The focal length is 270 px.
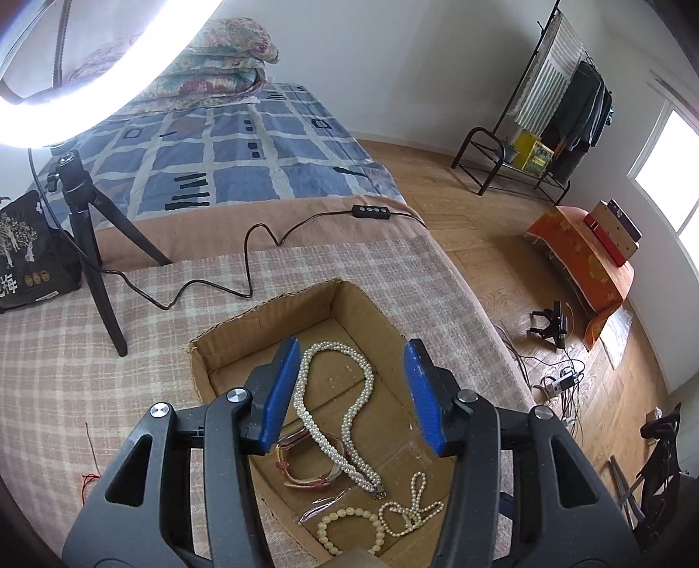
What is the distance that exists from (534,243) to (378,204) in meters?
1.316

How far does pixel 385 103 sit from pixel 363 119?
17.0 centimetres

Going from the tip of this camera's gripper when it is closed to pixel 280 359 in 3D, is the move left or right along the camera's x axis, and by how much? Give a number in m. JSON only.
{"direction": "left", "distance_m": 0.026}

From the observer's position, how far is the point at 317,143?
0.640m

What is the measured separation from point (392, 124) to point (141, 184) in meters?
1.537

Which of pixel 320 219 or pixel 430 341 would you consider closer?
pixel 430 341

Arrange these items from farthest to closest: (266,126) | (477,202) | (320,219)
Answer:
(477,202) > (266,126) > (320,219)

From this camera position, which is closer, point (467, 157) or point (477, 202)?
point (477, 202)

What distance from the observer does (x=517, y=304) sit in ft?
3.131

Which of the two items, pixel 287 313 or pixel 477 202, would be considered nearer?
pixel 287 313

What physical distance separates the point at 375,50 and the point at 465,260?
3.930ft

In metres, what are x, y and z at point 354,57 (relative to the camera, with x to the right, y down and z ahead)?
(0.022, -1.158, 1.077)

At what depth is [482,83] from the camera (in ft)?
4.474

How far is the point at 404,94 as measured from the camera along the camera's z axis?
1.350 metres

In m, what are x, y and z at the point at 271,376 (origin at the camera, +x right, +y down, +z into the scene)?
(-0.027, 0.035, 0.086)

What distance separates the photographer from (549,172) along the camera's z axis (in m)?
1.716

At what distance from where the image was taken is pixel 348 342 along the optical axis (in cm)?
28.3

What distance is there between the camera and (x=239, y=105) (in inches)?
28.12

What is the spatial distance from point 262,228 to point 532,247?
5.079 ft

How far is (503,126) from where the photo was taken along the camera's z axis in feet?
4.943

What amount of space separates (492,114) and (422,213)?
1336mm

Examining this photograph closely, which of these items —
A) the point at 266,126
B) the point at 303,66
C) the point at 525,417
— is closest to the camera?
the point at 525,417

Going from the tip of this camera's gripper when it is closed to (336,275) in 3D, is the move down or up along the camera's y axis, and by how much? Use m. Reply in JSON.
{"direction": "up", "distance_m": 0.036}

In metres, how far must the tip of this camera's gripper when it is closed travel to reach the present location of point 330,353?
0.148

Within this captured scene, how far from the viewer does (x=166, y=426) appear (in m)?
0.055

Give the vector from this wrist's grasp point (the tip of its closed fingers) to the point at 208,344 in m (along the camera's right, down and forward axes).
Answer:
(-0.118, 0.022, 0.067)

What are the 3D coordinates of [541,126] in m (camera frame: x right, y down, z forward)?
(1.366, -1.069, 1.338)
